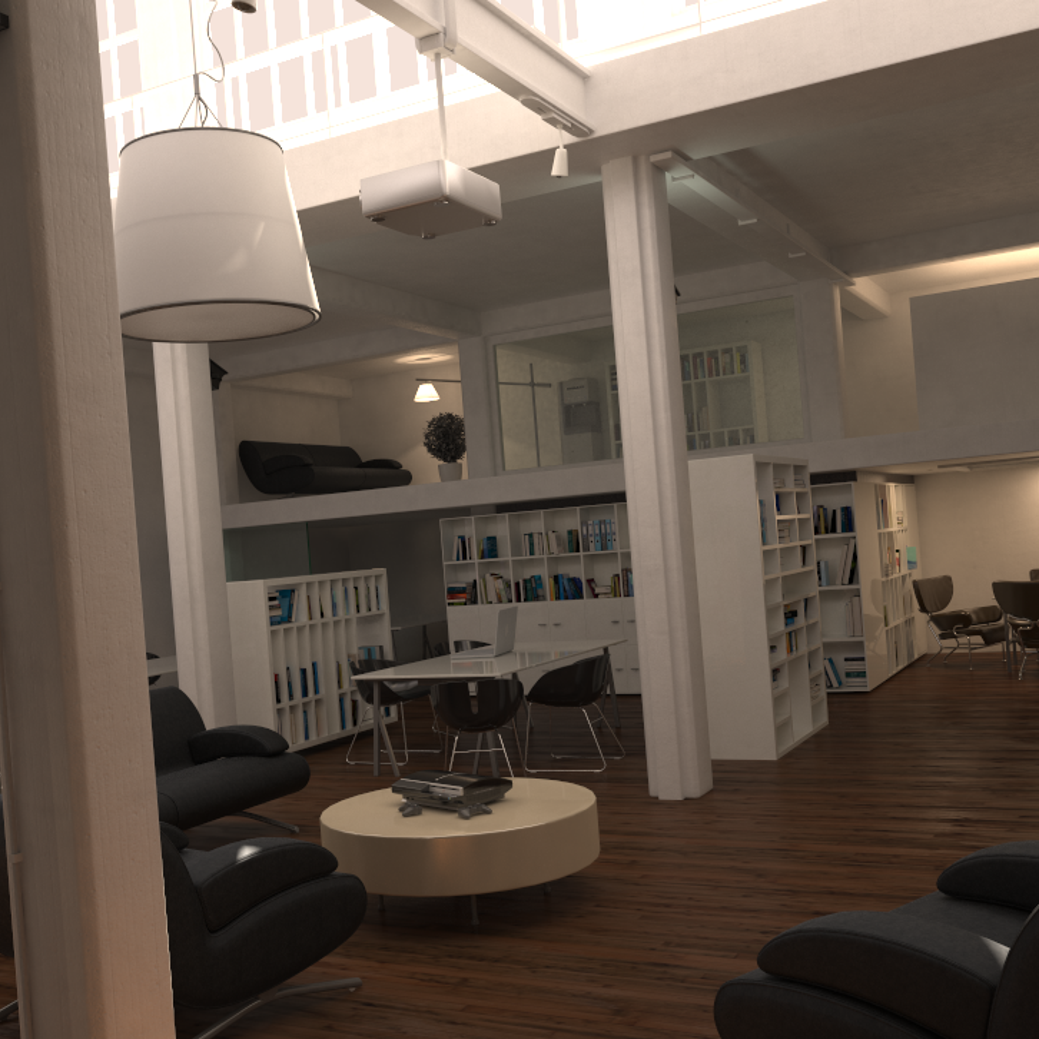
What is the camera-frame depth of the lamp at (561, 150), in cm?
890.0
